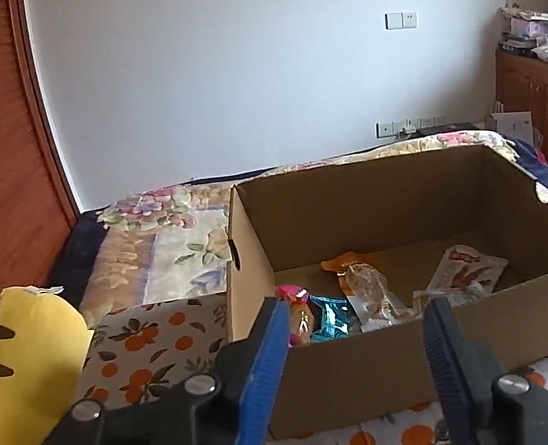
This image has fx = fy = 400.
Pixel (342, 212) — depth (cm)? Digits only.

45.2

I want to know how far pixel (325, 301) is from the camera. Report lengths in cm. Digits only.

38.2

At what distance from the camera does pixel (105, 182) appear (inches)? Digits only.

85.0

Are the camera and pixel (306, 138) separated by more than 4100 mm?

no

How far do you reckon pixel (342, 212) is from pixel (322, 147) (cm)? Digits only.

175.6

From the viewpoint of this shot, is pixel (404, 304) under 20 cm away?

no

